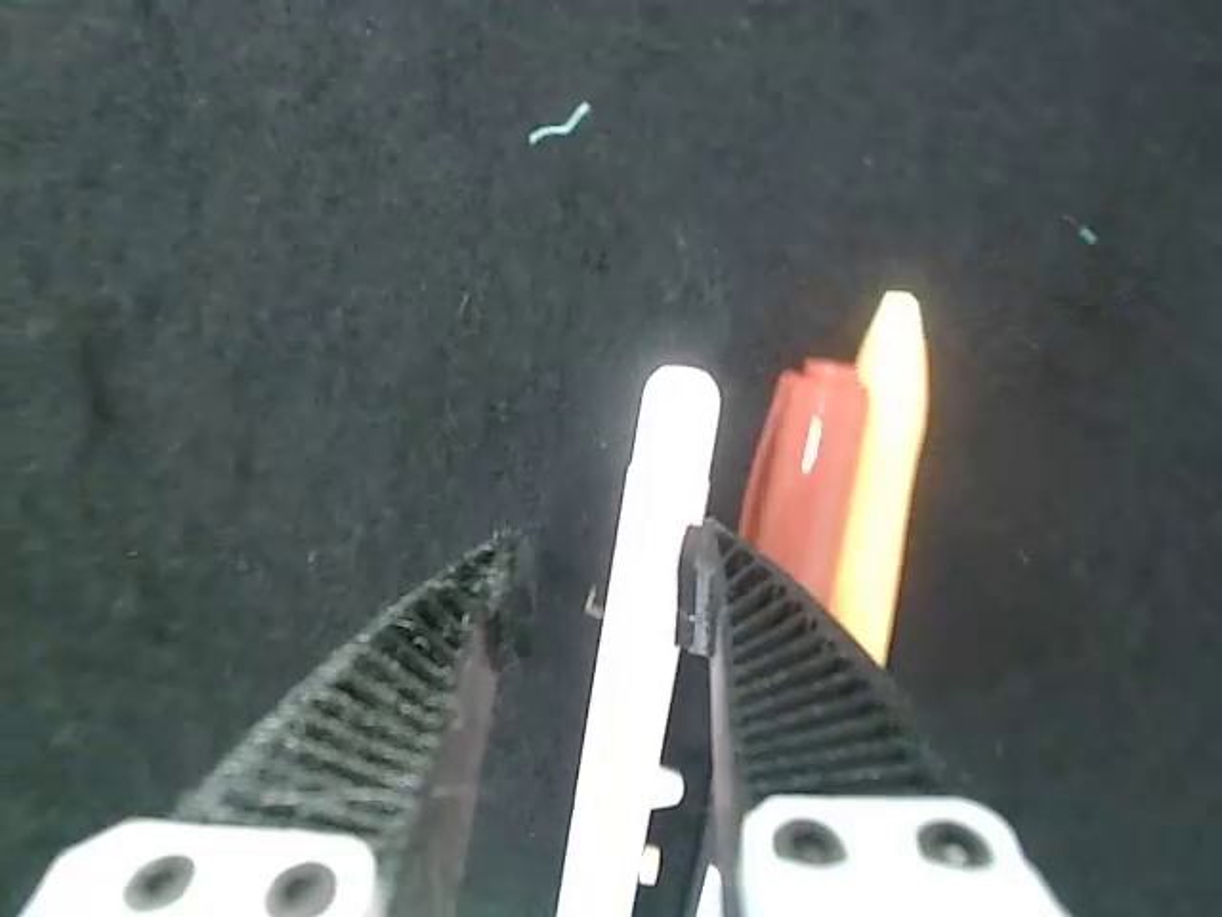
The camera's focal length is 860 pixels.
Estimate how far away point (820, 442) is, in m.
0.126
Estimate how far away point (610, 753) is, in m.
0.134
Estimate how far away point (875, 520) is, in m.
0.129
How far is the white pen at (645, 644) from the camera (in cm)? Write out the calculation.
True span ≈ 1.2 cm
Edge pixels: (601, 638), (678, 649)
Span in pixels = √((678 - 601)² + (649 - 638)²) = 78 px
Depth = focal length · true span / span in pixels = 860 · 1.2 / 78 = 13.2 cm
